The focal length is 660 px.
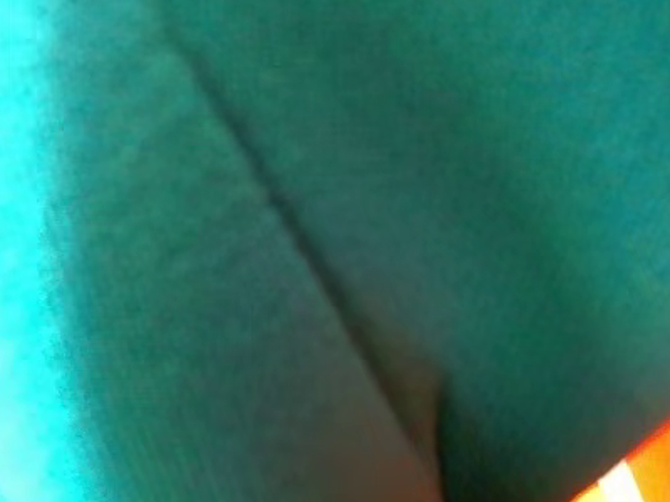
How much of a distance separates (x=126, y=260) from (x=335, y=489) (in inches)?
1.02

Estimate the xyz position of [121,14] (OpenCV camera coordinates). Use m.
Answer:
(-0.017, -0.019, 0.054)

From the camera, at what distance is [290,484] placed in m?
0.053

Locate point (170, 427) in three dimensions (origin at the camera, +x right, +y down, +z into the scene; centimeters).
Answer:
(-1.3, 1.4, 5.2)

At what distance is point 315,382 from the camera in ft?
0.184

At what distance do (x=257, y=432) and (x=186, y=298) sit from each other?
0.012m

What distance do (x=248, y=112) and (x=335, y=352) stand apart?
0.073ft

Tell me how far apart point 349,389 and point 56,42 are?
38 millimetres

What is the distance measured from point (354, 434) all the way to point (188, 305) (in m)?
0.018

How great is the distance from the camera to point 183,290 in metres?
0.054

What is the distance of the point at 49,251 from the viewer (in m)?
0.052

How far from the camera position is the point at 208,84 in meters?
0.057

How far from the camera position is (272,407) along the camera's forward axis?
54 mm

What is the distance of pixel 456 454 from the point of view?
66mm

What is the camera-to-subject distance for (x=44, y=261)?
5.2 cm

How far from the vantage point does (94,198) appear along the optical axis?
0.053 m

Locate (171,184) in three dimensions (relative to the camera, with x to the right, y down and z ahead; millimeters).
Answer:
(-14, -5, 55)
